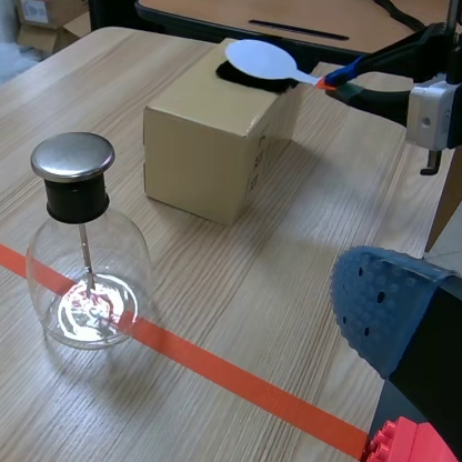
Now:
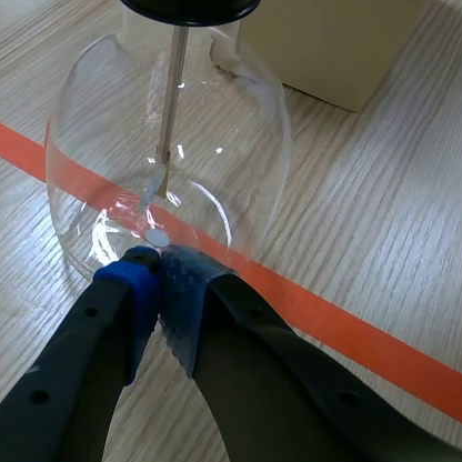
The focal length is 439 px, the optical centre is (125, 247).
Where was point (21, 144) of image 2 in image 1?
[21, 260]
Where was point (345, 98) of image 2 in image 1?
[220, 218]
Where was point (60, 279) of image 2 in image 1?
[40, 339]
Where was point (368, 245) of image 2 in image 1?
[222, 310]
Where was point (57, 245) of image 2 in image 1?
[38, 320]
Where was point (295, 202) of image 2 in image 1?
[182, 286]
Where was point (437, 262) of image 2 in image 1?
[262, 318]
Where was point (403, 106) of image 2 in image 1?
[260, 219]
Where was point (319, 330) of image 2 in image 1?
[184, 360]
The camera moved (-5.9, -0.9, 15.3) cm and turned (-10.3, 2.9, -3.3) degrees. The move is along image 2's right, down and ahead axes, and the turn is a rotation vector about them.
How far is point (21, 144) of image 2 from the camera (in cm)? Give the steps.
Match in image 1: (21, 260)
Lens distortion: small
Corrected for the turn = (21, 260) rotated by (10.3, -2.9, 3.3) degrees = (-3, 173)
Parallax in y = 173 - 144 = 29 px
Pixels from centre = 173 - 247 = -74 px
Depth = (focal length * move down - pixels from centre * move ahead) / parallax = (439 * (-0.9) - (-74) * 15.3) / 29 = (-395.1 - (-1132.2)) / 29 = 737.1 / 29 = 25.4 cm
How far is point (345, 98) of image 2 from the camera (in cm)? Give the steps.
Match in image 1: (220, 218)
Lens distortion: small
Corrected for the turn = (220, 218) rotated by (10.3, -2.9, 3.3) degrees = (203, 143)
Parallax in x = 203 - 345 = -142 px
Pixels from centre = 203 - 125 = 78 px
Depth = (focal length * move right - pixels from centre * move ahead) / parallax = (439 * (-5.9) - 78 * 15.3) / (-142) = (-2590.1 - 1193.4) / (-142) = -3783.5 / (-142) = 26.6 cm
